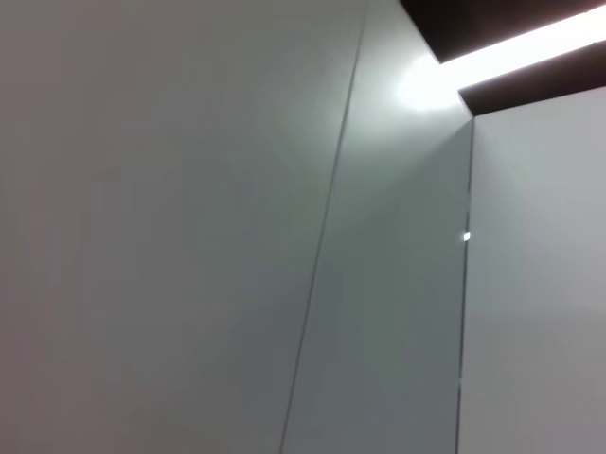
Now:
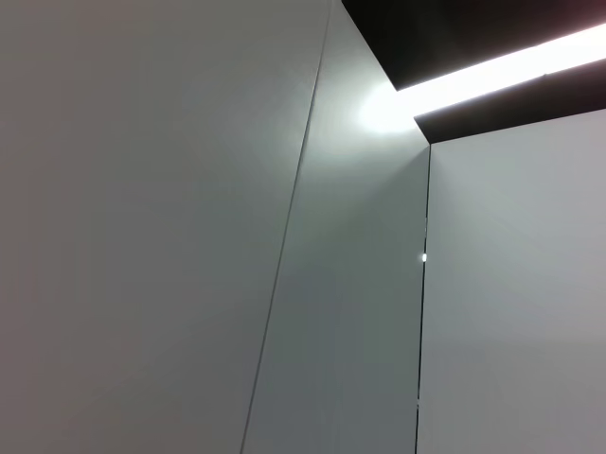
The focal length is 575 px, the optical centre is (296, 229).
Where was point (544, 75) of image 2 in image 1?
[593, 43]
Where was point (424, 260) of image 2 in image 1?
[466, 239]
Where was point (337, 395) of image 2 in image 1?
[378, 368]
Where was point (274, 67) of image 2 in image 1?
[313, 45]
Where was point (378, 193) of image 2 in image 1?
[419, 169]
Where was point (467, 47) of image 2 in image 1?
[513, 16]
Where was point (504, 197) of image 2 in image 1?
[550, 170]
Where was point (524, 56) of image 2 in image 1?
[573, 23]
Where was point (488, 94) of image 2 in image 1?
[535, 63]
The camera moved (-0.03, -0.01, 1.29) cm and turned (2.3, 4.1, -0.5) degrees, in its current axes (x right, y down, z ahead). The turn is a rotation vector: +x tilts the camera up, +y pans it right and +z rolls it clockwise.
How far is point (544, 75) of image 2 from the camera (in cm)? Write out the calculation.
Same point in image 1: (593, 43)
Lens distortion: small
Without the rotation = (593, 43) rotated by (-2.3, -4.1, 0.5) degrees = (541, 76)
Disparity in x = 541 - 544 = -3 px, too small to triangulate
Depth by eye: about 299.0 cm
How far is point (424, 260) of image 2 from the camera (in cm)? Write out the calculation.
Same point in image 1: (466, 239)
Lens distortion: small
Without the rotation = (466, 239) rotated by (-2.3, -4.1, 0.5) degrees = (422, 263)
Disparity in y = 263 - 260 = 3 px, too small to triangulate
Depth by eye: about 108.6 cm
